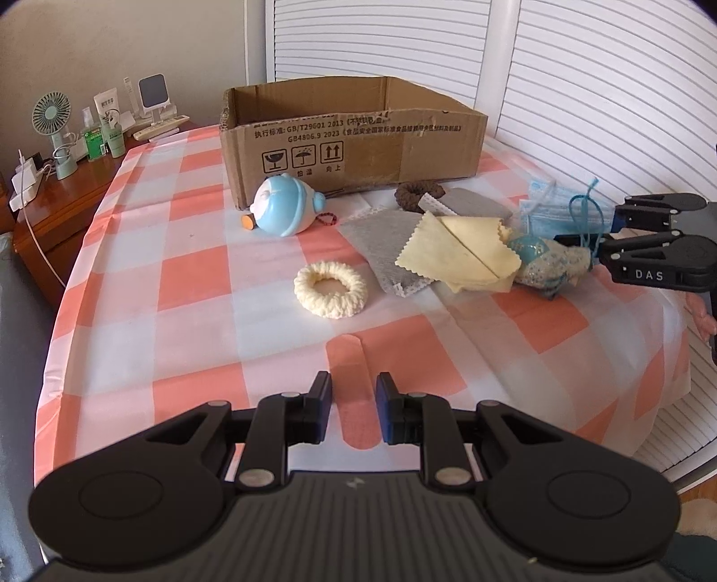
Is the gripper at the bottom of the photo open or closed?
The gripper is partly open, with a gap between its jaws.
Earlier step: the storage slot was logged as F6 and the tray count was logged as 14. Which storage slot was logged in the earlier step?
Slot F6
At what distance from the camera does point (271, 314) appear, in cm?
20.2 cm
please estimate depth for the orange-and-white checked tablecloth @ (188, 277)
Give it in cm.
22.2 cm
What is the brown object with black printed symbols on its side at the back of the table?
It is an open cardboard box.
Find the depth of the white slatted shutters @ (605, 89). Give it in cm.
30.8 cm
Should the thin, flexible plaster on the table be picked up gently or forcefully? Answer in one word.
Gently
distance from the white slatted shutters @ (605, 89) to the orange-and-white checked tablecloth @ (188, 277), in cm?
57.0 cm
